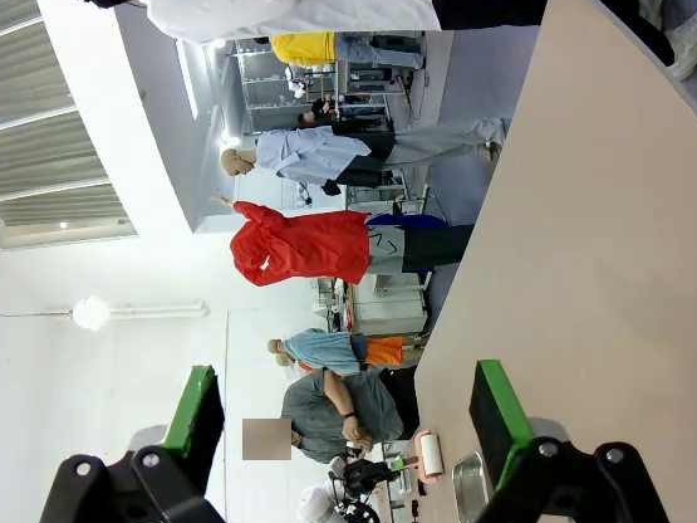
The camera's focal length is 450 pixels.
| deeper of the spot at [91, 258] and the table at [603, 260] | The spot at [91, 258] |
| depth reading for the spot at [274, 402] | 18.3 feet |
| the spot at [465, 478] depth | 2.4 feet |
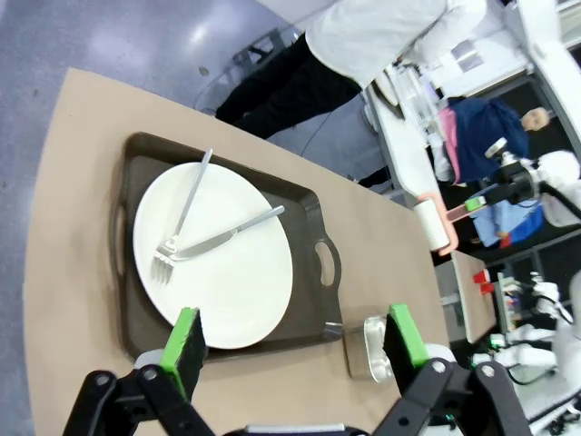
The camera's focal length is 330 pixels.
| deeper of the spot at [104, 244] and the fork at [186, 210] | The fork at [186, 210] |
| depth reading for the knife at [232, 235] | 1.5 feet |
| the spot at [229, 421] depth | 1.2 feet |
